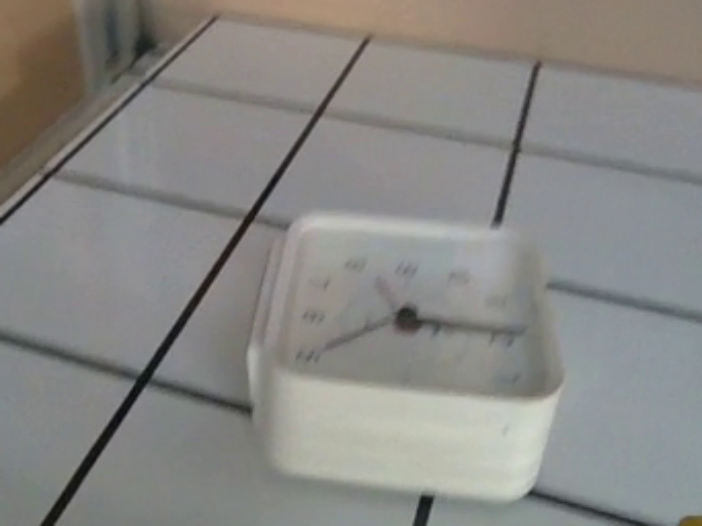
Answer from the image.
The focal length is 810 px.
I'm curious how wide the small white square clock is. Answer in m. Roughly is fine. 0.09m
